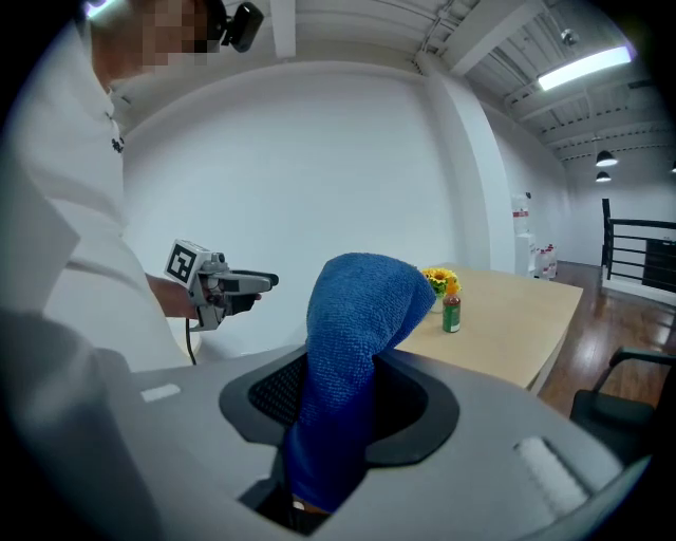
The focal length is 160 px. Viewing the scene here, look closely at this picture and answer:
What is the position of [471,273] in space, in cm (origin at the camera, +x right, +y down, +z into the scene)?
(85.8, 2.9, 86.5)

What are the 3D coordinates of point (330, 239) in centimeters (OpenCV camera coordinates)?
(-6.3, -19.4, 104.3)

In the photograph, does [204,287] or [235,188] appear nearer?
[204,287]

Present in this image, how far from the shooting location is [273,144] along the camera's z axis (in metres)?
0.90

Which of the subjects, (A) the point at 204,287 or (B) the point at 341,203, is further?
(B) the point at 341,203

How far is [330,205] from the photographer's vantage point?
3.332 feet

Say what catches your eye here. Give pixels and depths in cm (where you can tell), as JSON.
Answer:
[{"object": "red-sauce bottle", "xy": [451, 313], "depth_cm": 41.3}, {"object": "blue cloth", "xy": [358, 338]}]

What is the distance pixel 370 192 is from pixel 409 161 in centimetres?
45.3

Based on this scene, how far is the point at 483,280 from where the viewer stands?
712mm

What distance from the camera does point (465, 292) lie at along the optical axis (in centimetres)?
64.6

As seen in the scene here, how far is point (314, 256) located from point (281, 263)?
222mm

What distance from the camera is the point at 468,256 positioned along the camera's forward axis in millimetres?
1215

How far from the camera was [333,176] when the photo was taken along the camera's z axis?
99.2 cm

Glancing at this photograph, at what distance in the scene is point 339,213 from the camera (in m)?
1.03

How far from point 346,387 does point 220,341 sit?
4.659ft

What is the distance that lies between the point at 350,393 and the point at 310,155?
1228mm

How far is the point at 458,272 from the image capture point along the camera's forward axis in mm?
942
